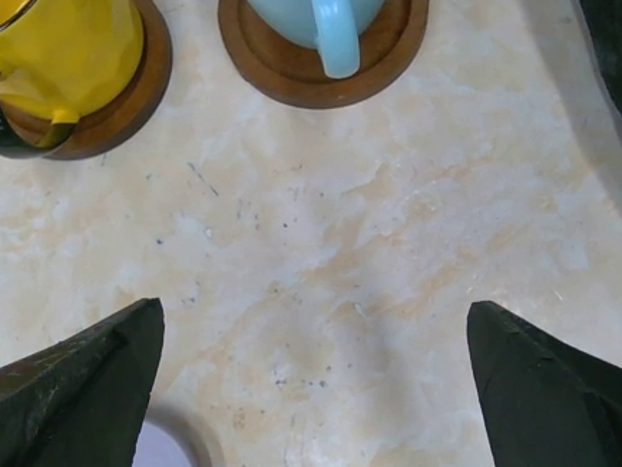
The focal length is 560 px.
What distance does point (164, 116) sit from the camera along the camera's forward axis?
300 mm

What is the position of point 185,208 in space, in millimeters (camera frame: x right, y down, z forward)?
(-64, -13, 290)

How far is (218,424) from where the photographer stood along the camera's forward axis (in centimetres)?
26.9

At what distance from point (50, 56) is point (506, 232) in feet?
0.712

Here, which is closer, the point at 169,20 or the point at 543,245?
the point at 543,245

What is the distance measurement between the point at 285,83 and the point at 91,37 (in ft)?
0.300

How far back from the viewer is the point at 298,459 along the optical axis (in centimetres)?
26.1

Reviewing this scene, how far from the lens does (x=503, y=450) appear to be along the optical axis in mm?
119

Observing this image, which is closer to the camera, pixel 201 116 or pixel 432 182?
pixel 432 182

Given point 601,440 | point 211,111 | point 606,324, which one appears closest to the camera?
point 601,440

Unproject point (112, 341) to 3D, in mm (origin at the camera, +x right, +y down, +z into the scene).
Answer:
(-40, 22, 115)

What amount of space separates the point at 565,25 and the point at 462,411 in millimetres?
198

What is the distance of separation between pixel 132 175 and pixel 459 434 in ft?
0.679

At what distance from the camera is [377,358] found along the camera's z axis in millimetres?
264

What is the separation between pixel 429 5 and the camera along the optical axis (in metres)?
0.290

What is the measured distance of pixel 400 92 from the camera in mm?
285

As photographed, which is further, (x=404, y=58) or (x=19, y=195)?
(x=19, y=195)

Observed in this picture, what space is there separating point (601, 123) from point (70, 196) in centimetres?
27.2

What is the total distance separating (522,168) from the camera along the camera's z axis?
0.269 metres

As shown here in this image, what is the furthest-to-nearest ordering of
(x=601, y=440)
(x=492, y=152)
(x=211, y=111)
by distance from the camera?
(x=211, y=111), (x=492, y=152), (x=601, y=440)

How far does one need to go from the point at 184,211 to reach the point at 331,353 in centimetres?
10.4

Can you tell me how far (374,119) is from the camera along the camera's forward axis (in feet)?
0.931

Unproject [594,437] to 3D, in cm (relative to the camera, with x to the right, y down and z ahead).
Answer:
(4.1, 3.0, 8.0)
